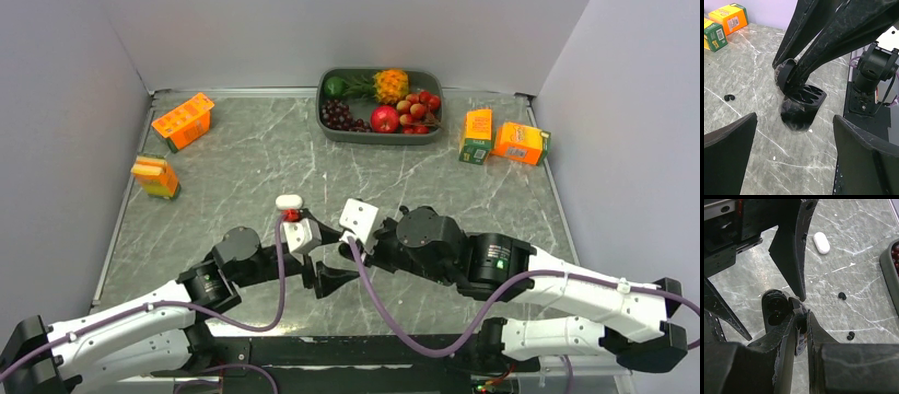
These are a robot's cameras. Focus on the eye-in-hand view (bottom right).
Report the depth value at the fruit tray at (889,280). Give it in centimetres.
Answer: 53.5 cm.
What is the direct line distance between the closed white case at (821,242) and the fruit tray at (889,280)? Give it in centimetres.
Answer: 26.4 cm.
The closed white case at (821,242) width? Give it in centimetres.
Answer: 4.0 cm.
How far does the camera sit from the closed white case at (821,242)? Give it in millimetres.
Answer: 473 mm.
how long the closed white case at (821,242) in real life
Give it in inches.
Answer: 2.6 in.
